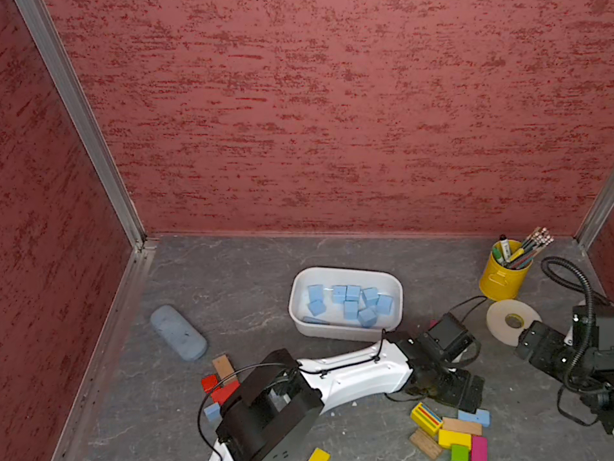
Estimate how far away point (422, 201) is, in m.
1.166
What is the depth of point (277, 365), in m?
0.552
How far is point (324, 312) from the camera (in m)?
1.082
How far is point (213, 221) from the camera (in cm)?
122.9
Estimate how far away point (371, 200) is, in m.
1.159
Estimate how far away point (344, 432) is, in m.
0.906
